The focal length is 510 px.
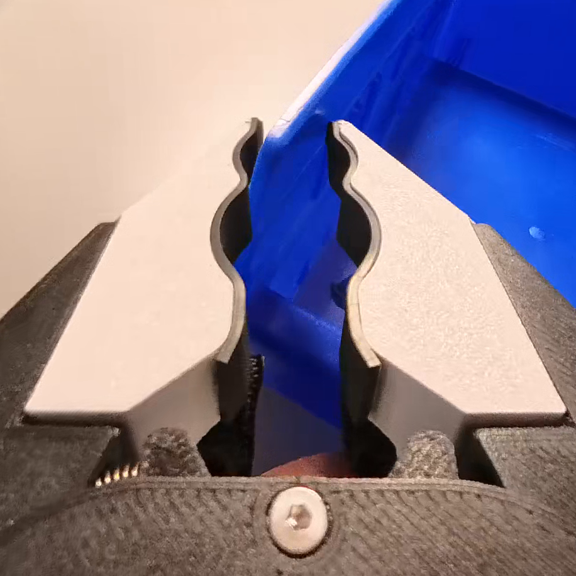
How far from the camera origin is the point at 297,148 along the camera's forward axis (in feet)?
0.448

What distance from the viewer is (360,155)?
0.112 meters

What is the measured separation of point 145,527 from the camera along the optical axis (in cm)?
5.7

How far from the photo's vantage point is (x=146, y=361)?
74 millimetres

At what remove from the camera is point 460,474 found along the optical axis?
7.1 centimetres

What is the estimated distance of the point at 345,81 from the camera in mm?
154

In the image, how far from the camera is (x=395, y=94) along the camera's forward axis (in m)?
0.250

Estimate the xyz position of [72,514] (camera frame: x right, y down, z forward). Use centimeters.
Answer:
(-2.1, 2.1, 5.8)

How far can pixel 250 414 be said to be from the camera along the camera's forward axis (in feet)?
0.602

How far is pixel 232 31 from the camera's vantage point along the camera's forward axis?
0.309 meters

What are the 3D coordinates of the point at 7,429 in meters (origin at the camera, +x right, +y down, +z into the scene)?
(-0.034, 0.015, 0.068)
